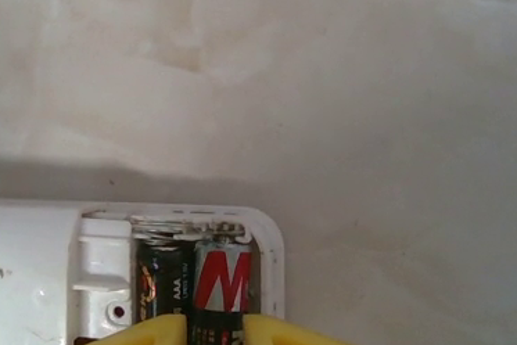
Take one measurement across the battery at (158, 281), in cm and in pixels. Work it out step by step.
True span: about 1.0 cm
Opposite edges: (135, 281), (191, 281)
Apparent span = 191 - 135 = 56 px
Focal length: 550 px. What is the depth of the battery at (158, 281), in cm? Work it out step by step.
Depth = focal length * true span / apparent span = 550 * 1.0 / 56 = 9.8 cm
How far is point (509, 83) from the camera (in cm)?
9.5
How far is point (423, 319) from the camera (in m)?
0.098
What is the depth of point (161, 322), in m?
0.085
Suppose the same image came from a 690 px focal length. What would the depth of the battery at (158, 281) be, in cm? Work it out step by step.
Depth = focal length * true span / apparent span = 690 * 1.0 / 56 = 12.3 cm
